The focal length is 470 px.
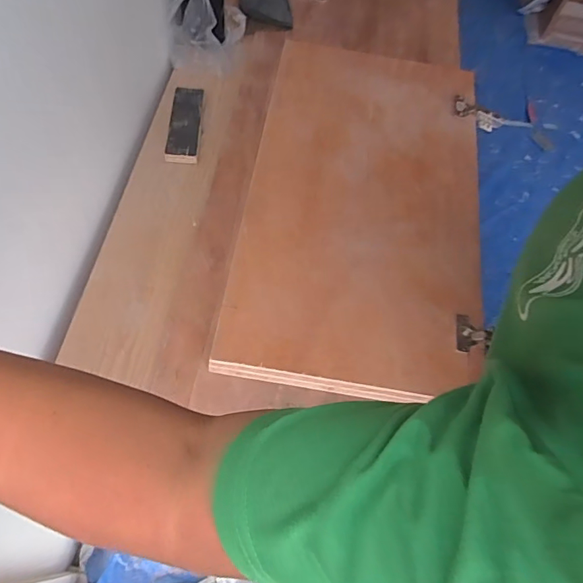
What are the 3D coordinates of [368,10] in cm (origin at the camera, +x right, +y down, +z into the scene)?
(17.8, -65.0, 109.4)

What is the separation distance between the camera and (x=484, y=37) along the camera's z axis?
2024 mm

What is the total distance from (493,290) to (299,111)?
3.109 ft

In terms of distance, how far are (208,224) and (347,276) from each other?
0.25 metres

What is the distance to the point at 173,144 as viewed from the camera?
864 mm

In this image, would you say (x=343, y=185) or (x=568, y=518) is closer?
(x=568, y=518)

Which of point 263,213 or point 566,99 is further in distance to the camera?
point 566,99

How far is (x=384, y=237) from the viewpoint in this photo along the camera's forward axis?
0.80m

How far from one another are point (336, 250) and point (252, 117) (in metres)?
0.34

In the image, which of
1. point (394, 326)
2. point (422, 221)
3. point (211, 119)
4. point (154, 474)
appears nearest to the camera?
point (154, 474)

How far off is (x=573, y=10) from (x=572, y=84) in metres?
0.36

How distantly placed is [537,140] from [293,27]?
1239 mm

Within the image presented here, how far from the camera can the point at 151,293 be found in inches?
29.00

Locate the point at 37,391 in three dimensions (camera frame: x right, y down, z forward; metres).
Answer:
(-0.140, 0.055, 0.262)

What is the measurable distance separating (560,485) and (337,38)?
106.2 cm

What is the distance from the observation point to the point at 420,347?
0.72m

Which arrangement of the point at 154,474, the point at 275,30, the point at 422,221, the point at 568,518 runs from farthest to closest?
the point at 275,30, the point at 422,221, the point at 154,474, the point at 568,518

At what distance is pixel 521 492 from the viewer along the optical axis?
6.41 inches

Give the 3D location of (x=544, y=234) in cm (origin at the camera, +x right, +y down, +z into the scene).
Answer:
(23.1, -5.2, 43.2)

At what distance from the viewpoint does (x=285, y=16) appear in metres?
1.06

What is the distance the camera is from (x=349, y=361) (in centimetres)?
69.7

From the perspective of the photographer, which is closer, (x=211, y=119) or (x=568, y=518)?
(x=568, y=518)

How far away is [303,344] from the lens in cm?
70.2
